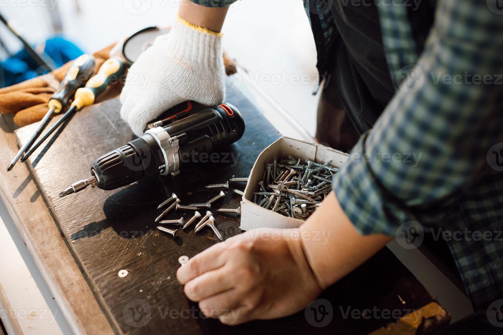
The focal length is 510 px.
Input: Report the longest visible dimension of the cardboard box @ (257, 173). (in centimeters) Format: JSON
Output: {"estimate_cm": 11.6}
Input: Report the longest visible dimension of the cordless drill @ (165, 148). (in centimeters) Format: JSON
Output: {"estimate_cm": 21.4}
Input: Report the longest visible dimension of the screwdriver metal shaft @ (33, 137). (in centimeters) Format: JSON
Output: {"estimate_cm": 9.4}
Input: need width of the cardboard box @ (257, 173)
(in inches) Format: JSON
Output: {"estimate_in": 3.2}
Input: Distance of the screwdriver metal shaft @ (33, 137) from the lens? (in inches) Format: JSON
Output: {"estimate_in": 23.6}
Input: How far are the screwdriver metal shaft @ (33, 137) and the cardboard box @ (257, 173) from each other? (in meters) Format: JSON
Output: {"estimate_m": 0.278}
